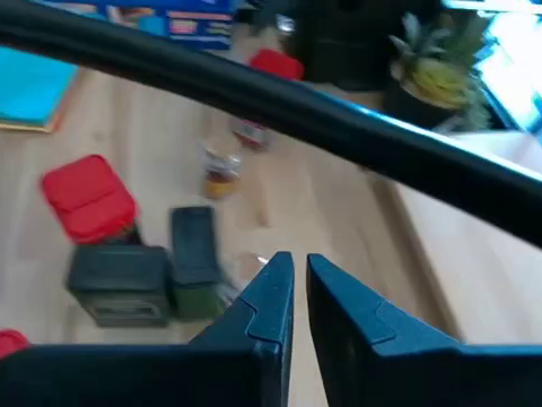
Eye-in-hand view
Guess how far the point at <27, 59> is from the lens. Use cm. Approximately 40.1 cm.
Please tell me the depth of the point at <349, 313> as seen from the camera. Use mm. 68 mm.
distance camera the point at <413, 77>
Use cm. The point at <413, 77> sits about 40.1 cm away.
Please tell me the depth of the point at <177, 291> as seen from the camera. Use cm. Roughly 22.6 cm from the viewpoint.
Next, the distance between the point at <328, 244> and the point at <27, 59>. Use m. My estimate is 0.386 m.
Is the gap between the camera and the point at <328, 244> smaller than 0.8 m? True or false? true
